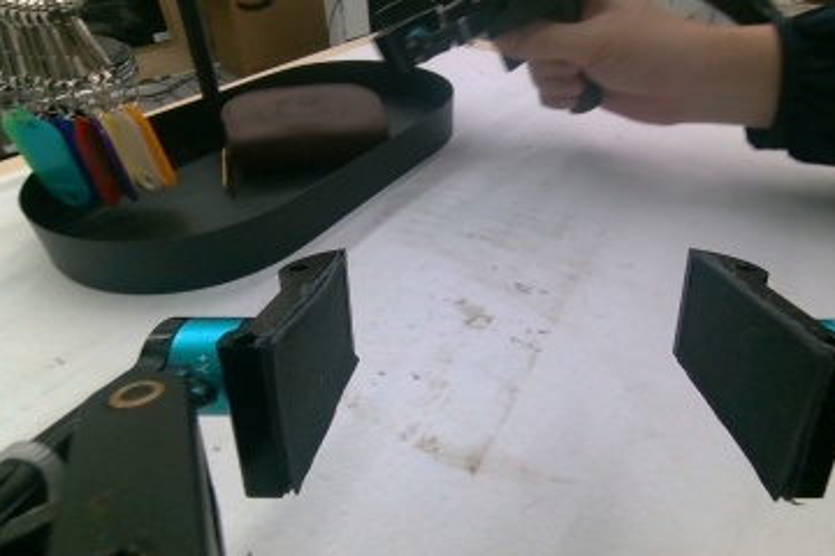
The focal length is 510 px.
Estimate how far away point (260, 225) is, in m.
0.242
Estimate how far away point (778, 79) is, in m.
0.290
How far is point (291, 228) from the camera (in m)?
0.257
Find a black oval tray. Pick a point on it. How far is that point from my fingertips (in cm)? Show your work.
Where the fingertips would meet: pixel (513, 311), depth ≈ 11.4 cm
Black oval tray: pixel (182, 239), depth ≈ 22.4 cm
Ahead = object depth − fingertip depth = 22.4 − 11.4 = 11.0 cm
Right of the fingertips ≈ -13.9 cm
Down from the fingertips ≈ -2.4 cm
Straight-line distance = √(ahead² + right² + down²) = √(11.0² + (-13.9)² + (-2.4)²) = 17.9 cm
